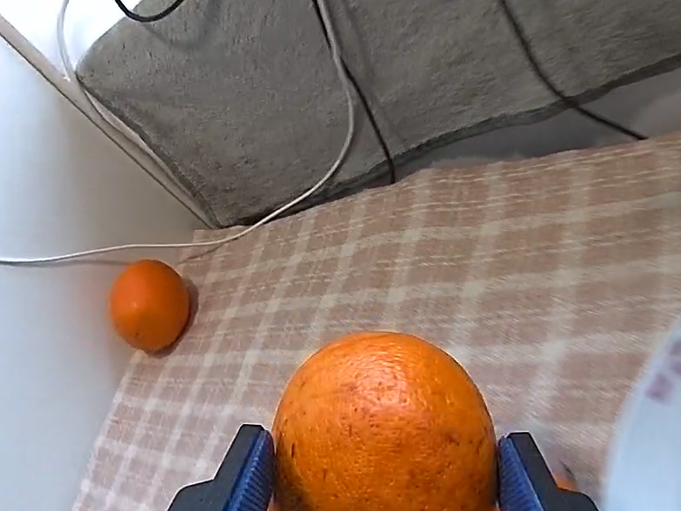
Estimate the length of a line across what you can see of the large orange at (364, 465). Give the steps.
Real size ~ 4.9 cm
Opposite edges: (276, 465), (495, 465)
Apparent size = 495 - 276 = 219 px
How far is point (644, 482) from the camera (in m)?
0.14
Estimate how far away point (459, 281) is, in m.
0.27
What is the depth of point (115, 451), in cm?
36.6
